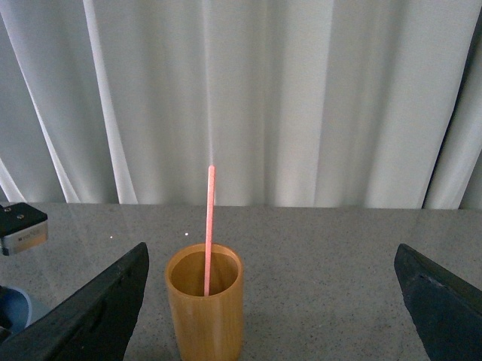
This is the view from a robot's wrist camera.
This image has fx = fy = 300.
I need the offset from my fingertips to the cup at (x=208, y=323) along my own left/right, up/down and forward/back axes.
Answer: 4.1 cm left / 19.7 cm down / 11.1 cm forward.
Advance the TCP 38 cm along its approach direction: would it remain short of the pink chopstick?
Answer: No.
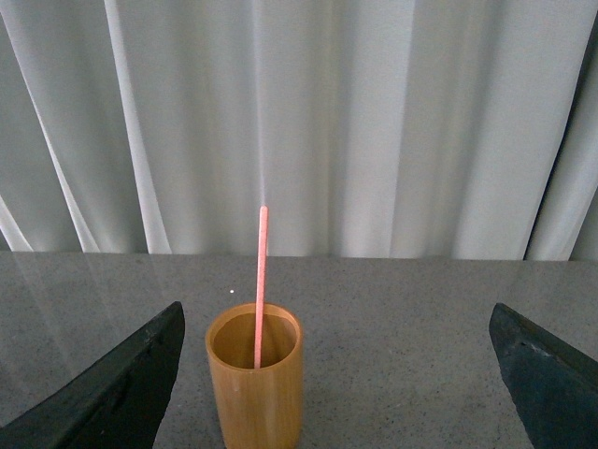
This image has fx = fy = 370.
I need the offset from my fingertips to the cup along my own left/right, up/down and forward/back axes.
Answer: 4.1 cm left / 19.7 cm down / 11.1 cm forward.
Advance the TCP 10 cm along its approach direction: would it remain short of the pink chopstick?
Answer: Yes.
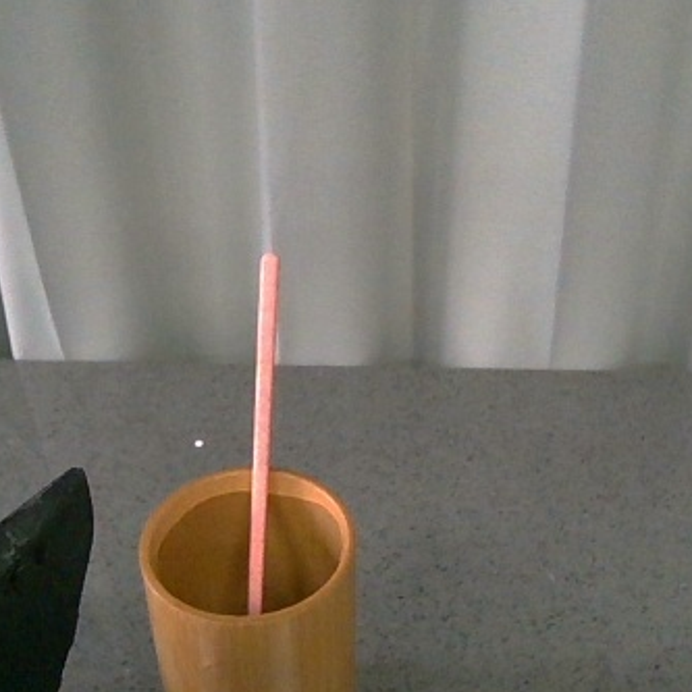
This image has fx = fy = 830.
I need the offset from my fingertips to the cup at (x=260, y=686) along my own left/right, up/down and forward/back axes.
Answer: 4.0 cm left / 19.5 cm down / 11.1 cm forward.
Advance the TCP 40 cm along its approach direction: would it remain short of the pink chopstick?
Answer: No.
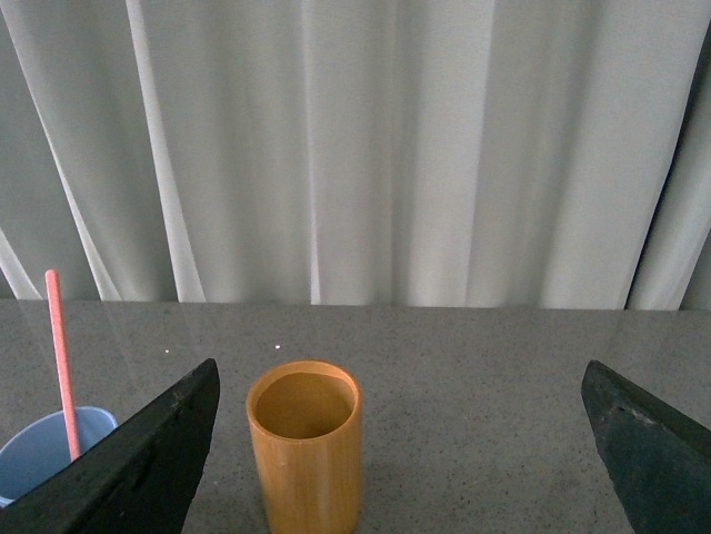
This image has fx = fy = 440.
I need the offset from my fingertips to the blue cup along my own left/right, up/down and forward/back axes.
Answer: 24.8 cm left / 21.3 cm down / 13.9 cm forward.
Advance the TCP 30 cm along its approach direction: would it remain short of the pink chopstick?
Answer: No.
